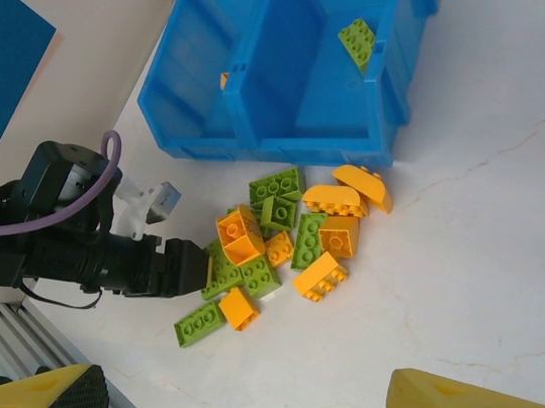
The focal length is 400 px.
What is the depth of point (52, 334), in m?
0.638
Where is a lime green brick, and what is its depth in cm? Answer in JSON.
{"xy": [202, 322], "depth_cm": 46.6}
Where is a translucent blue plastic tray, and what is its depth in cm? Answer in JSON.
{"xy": [296, 103], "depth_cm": 48.9}
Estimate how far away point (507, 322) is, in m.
0.315
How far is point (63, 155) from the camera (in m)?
0.325
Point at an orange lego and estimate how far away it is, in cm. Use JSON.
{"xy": [319, 280], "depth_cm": 38.0}
